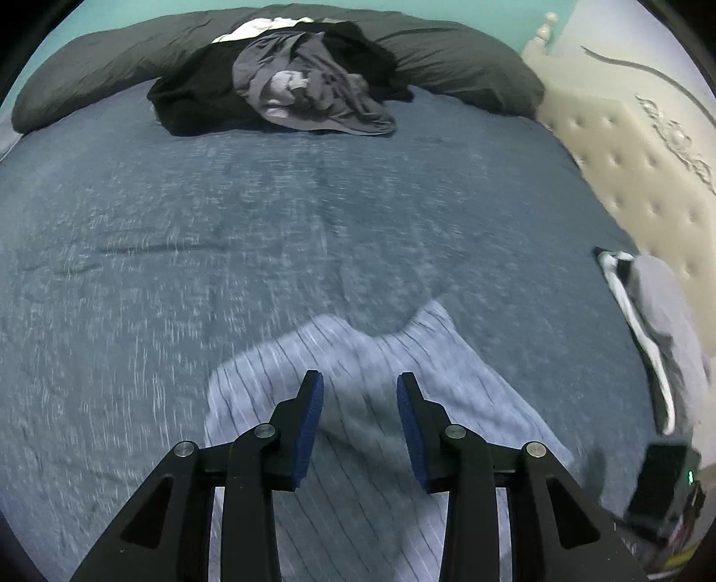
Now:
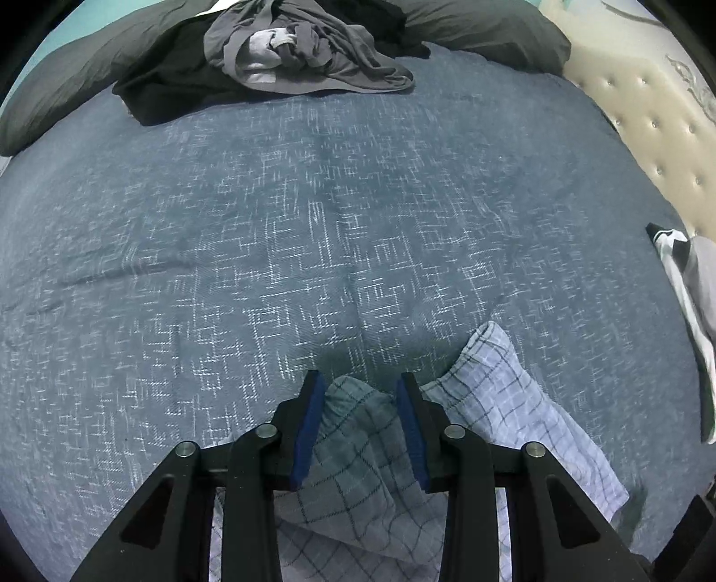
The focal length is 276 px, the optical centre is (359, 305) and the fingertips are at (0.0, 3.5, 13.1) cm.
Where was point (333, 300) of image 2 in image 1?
[327, 279]
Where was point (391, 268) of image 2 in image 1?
[367, 263]
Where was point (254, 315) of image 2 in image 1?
[272, 284]
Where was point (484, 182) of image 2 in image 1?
[440, 210]
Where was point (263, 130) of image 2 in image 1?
[277, 157]
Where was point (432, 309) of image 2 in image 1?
[393, 292]
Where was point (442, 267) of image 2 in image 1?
[401, 266]
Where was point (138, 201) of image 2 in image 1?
[175, 197]
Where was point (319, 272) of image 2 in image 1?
[317, 261]
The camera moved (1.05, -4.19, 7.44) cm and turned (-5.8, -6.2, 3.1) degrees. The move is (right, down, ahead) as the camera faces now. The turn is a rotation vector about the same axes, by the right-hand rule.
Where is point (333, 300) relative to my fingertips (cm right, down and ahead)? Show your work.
In image 1: (327, 279)
Lens distortion: small
With the camera's turn undone = (327, 279) rotated by (5.8, 6.2, -3.1) degrees = (355, 252)
Shift in y = 252 - 300 = -48 px
Pixels from centre = 252 - 305 = -53 px
Depth = (focal length * move down - pixels from centre * move ahead) / shift = (276 * (-4.19) - (-53) * 7.44) / (-48) = (-1156.44 - (-394.32)) / (-48) = -762.12 / (-48) = 15.9 cm
Right of the camera = (x - centre x) * depth / focal length = (333 - 359) * 15.9 / 276 = -1.5 cm
Down from the camera = (y - centre y) * depth / focal length = (300 - 305) * 15.9 / 276 = -0.3 cm
Offset = (right, down, depth) - fingertips = (-1.5, -0.3, 15.9) - (0.0, 3.5, 13.1) = (-1.5, -3.8, 2.8) cm
If I closed now, would that point be between the fingertips? no
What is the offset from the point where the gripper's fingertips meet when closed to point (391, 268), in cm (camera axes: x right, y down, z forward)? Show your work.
In image 1: (367, 263)
Lens distortion: small
With the camera's turn undone = (367, 263) rotated by (5.8, 6.2, -3.1) degrees = (394, 232)
Shift in y = 232 - 268 = -36 px
Pixels from centre = 232 - 305 = -73 px
Depth = (focal length * move down - pixels from centre * move ahead) / shift = (276 * (-4.19) - (-73) * 7.44) / (-36) = (-1156.44 - (-543.12)) / (-36) = -613.32 / (-36) = 17.0 cm
Right of the camera = (x - centre x) * depth / focal length = (391 - 359) * 17.0 / 276 = 2.0 cm
Down from the camera = (y - centre y) * depth / focal length = (268 - 305) * 17.0 / 276 = -2.3 cm
Offset = (right, down, depth) - fingertips = (2.0, -2.3, 17.0) - (0.0, 3.5, 13.1) = (2.0, -5.8, 3.9) cm
If I closed now, would that point be between the fingertips? no
